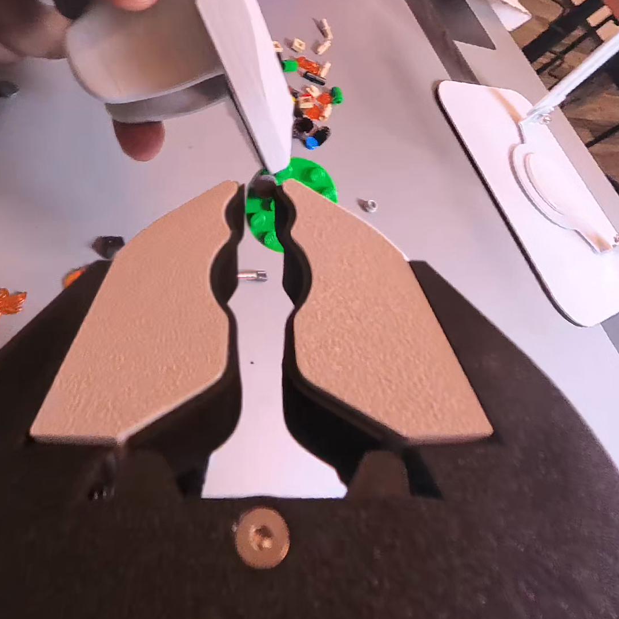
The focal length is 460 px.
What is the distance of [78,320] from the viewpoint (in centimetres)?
8.0

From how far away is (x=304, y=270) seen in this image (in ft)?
0.31

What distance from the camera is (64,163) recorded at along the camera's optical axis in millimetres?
177

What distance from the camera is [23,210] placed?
0.535ft

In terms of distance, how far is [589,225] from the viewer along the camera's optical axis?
422 millimetres

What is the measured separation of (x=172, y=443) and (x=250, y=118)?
3.56 inches

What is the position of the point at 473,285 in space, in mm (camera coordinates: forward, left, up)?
(310, -103, 19)

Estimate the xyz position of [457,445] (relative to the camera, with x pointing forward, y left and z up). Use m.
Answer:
(0.070, -0.019, -0.017)

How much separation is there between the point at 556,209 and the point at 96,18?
0.39 metres

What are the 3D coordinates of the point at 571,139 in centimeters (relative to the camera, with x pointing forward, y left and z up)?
(50.5, -28.3, 19.0)

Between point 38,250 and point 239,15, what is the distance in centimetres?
11.4

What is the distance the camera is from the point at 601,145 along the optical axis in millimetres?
2787

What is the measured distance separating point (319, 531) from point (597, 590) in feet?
0.10

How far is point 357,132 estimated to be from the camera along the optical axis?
0.982 ft

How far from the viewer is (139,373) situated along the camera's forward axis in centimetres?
7.3

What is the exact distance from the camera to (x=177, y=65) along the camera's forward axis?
12.0 centimetres
